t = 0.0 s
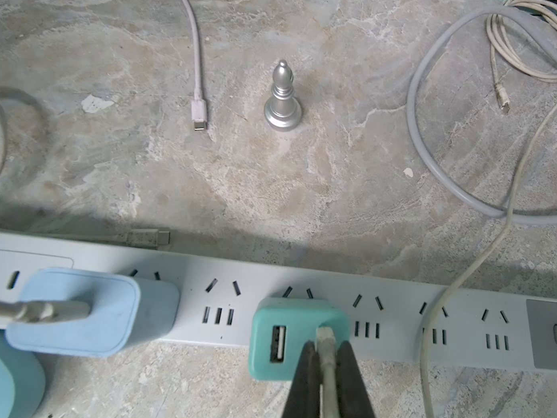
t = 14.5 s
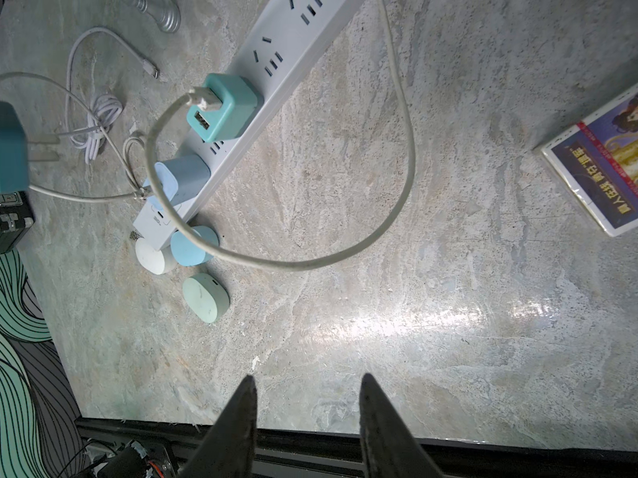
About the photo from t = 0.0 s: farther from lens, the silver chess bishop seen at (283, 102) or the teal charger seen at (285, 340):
The silver chess bishop.
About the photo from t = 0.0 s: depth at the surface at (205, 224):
199 mm.
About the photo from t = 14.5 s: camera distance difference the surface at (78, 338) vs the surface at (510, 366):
314 mm.
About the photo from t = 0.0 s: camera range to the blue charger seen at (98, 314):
113 mm.
